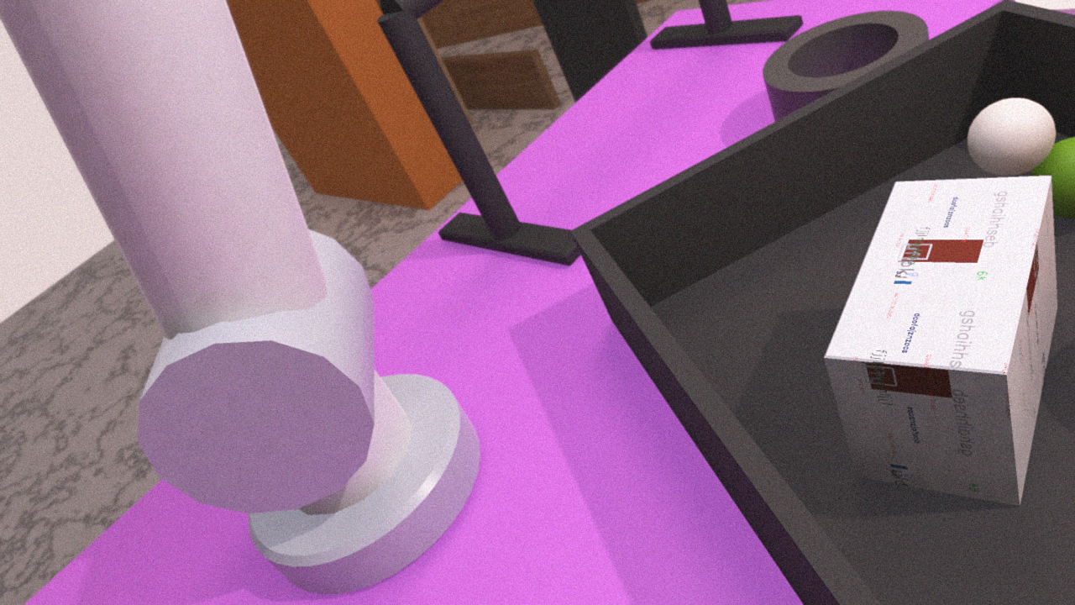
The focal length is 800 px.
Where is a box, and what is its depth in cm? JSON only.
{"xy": [950, 337], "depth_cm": 30.3}
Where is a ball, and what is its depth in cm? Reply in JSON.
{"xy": [1011, 137], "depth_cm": 40.5}
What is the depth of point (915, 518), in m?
0.34
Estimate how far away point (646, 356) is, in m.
0.43
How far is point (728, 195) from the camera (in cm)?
49.3
